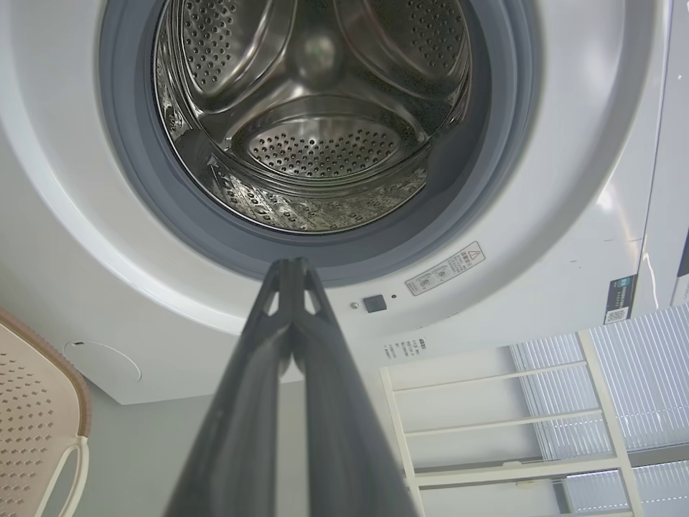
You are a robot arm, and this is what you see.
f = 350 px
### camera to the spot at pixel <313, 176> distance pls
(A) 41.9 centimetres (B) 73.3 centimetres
(B)

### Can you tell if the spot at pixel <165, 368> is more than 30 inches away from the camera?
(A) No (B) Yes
(A)

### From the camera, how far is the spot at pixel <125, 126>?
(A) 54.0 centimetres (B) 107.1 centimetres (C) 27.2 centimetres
(C)

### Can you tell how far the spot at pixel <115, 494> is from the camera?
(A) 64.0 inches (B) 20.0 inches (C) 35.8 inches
(B)

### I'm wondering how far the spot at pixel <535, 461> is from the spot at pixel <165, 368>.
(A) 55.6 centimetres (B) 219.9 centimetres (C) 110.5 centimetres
(B)

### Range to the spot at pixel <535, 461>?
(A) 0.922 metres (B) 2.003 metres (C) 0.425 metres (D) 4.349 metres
(B)

